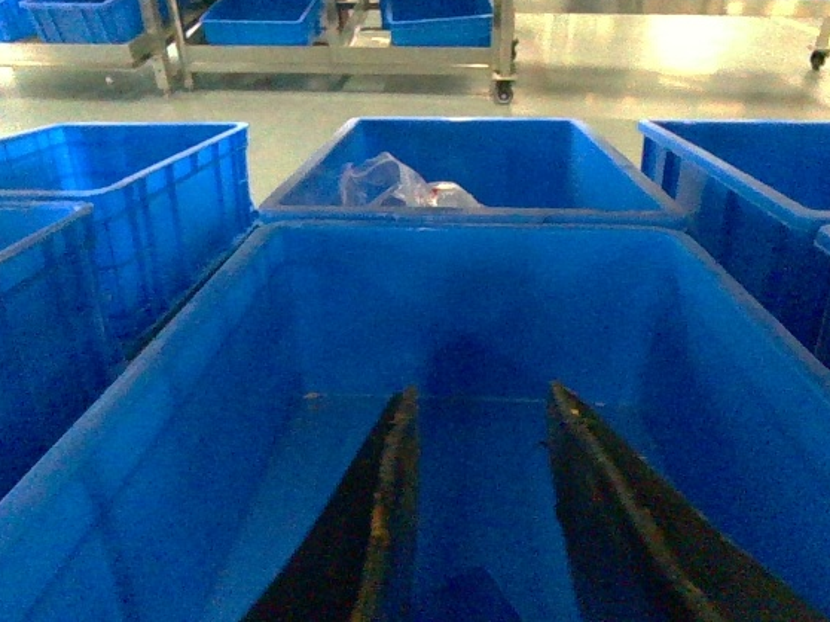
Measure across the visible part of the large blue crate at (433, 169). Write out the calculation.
Physical size ~ 34.3 cm
Edge pixels: (300, 168), (640, 173)
Size in the image = sqrt((640 - 300)**2 + (173 - 168)**2) = 340 px
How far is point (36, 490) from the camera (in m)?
0.204
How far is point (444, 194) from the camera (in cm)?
74.1
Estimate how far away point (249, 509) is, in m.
0.398
